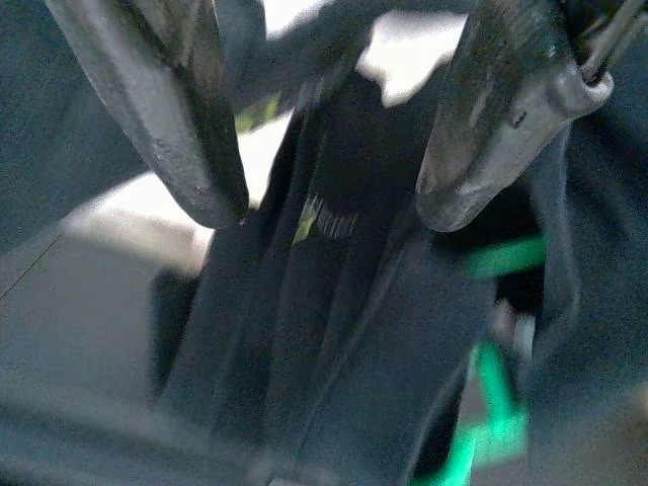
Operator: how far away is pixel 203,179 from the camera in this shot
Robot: Looks like 0.075 meters.
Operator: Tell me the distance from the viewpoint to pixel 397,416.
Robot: Estimated at 0.113 meters.
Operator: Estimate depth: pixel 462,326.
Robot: Maybe 0.115 meters.
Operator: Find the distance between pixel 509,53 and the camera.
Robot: About 0.062 meters from the camera.
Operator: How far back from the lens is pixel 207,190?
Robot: Maybe 0.078 meters.
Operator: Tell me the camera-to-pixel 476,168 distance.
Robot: Roughly 0.072 meters from the viewpoint.
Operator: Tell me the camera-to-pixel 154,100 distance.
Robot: The camera is 0.060 meters from pixel 154,100.
